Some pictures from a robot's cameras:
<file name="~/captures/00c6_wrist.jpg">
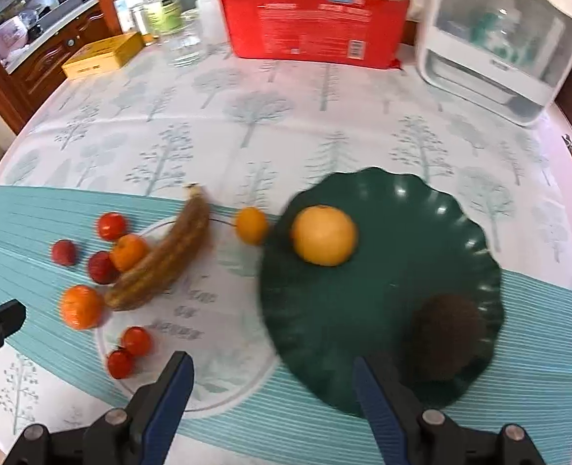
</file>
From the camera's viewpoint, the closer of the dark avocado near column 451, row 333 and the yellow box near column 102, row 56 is the dark avocado.
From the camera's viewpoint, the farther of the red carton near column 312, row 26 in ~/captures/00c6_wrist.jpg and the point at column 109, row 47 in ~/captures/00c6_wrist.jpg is the point at column 109, row 47 in ~/captures/00c6_wrist.jpg.
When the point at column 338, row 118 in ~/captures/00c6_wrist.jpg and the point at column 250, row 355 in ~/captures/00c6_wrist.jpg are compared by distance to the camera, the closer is the point at column 250, row 355 in ~/captures/00c6_wrist.jpg.
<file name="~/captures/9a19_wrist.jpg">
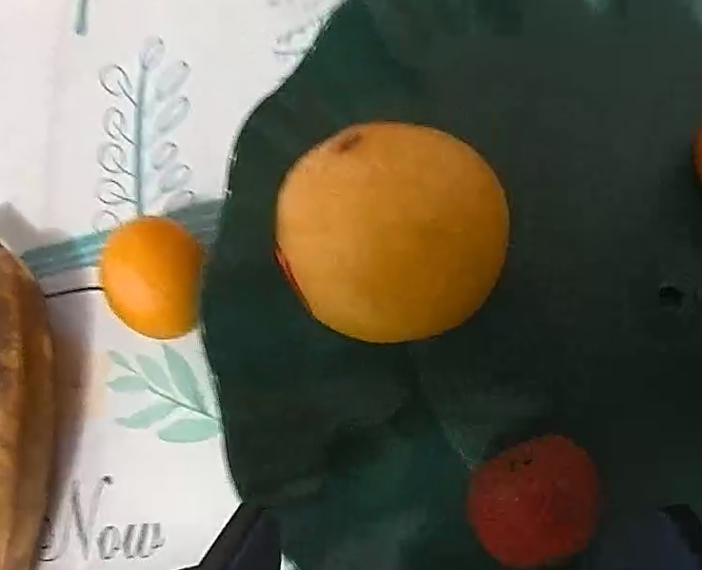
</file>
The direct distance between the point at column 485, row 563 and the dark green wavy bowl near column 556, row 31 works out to 16.7 centimeters.
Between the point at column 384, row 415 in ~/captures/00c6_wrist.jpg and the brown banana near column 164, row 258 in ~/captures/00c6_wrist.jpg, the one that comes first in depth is the point at column 384, row 415 in ~/captures/00c6_wrist.jpg.
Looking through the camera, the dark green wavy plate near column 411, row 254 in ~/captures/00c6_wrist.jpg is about 28.1 centimeters away.
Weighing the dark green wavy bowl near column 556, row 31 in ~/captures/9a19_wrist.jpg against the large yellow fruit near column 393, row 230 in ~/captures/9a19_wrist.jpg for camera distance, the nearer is the large yellow fruit.
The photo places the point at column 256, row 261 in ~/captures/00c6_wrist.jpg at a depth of 29.0 centimeters.
